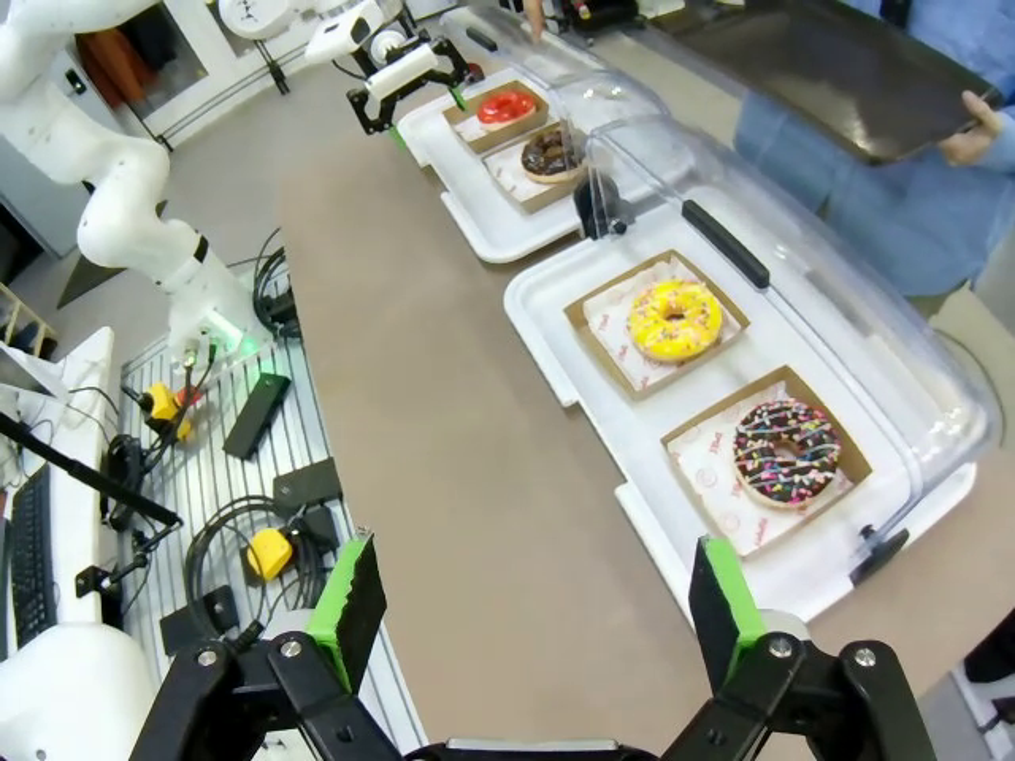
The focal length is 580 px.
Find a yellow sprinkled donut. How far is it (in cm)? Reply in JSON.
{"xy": [674, 321], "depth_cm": 54.0}
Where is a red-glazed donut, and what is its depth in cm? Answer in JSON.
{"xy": [505, 107], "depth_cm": 82.8}
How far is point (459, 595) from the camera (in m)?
0.494
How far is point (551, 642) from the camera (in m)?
0.451
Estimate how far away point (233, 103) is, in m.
3.623
